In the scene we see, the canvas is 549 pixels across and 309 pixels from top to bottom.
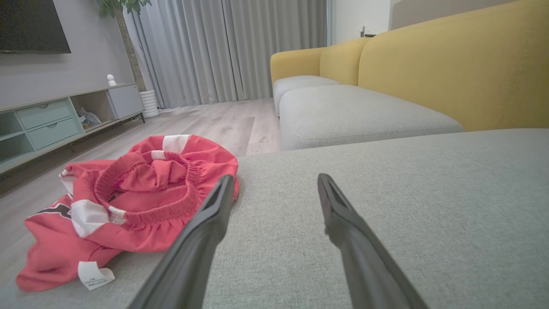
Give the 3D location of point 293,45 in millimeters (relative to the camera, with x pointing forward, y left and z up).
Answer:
(3377, -300, 1931)

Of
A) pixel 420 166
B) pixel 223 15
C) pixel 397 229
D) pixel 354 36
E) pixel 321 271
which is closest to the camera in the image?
pixel 321 271

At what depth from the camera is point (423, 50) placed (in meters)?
0.871

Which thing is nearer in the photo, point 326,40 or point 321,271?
point 321,271

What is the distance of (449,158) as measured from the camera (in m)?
0.330

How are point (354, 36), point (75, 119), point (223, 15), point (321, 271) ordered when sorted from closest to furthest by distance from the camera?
1. point (321, 271)
2. point (75, 119)
3. point (354, 36)
4. point (223, 15)

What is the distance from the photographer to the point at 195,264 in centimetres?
6.3

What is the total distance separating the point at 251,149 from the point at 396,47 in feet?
3.426

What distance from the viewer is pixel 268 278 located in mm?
186

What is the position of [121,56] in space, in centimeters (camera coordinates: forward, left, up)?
(280.3, 212.3, 148.7)

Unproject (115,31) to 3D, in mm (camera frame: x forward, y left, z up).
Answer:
(2706, 2146, 1781)

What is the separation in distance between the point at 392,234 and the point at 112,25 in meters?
3.831

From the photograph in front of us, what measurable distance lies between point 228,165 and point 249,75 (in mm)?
3586

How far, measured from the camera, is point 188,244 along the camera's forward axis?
66mm

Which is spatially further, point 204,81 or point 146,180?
point 204,81

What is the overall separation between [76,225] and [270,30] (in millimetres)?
3763

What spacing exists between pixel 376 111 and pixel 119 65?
11.166ft

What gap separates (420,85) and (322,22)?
3024mm

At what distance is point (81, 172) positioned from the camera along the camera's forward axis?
285mm

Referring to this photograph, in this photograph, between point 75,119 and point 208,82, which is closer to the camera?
point 75,119

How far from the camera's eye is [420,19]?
1.285 m

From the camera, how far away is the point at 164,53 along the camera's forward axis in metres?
3.350

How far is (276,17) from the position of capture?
3201 millimetres
